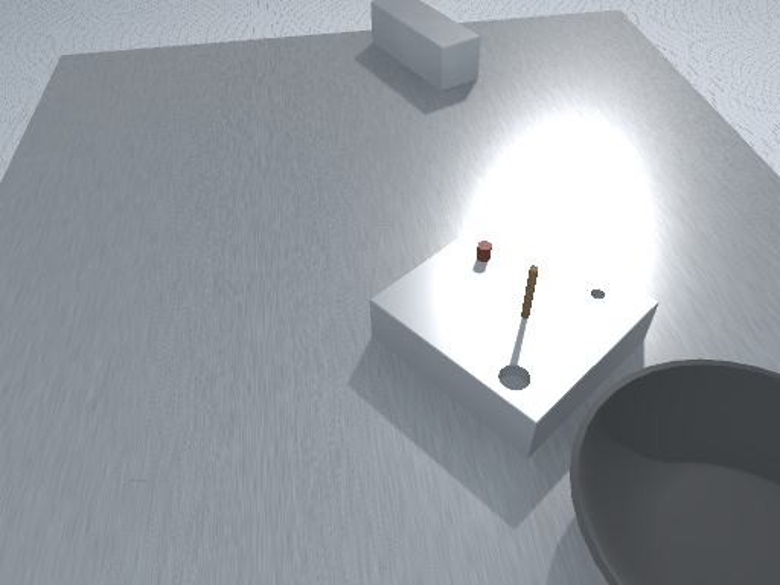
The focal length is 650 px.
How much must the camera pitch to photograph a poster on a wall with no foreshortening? 45°
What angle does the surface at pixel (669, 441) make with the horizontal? 30°
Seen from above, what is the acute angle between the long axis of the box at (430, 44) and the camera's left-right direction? 59°
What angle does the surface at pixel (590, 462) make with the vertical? 35°
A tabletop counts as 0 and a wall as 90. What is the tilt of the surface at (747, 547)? 0°
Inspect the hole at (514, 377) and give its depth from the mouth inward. 0.8 cm
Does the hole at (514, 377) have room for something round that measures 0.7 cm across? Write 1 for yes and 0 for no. 1
